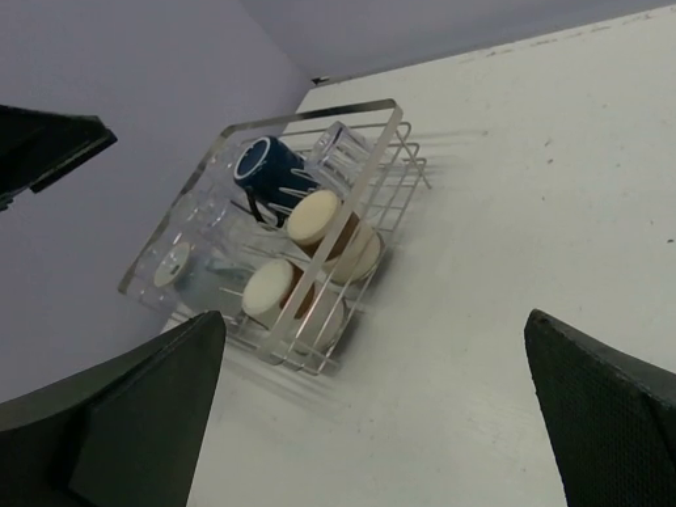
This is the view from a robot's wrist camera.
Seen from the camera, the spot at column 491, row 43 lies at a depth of 70.2 cm.
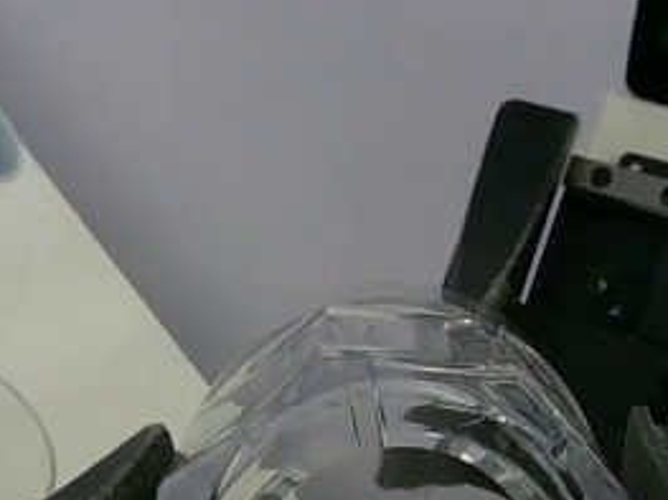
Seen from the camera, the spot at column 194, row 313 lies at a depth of 84.6 cm.
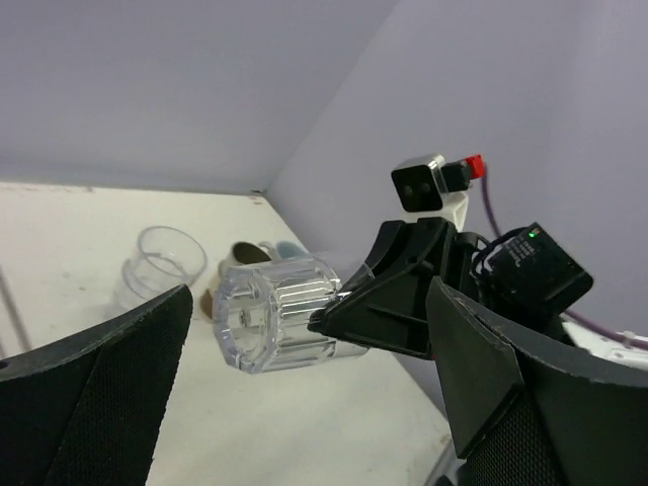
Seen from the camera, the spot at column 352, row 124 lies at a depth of 94.3 cm.
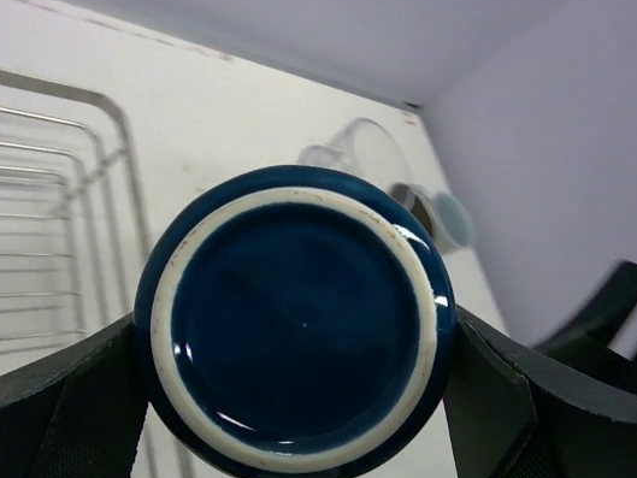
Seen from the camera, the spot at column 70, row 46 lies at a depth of 45.7 cm.
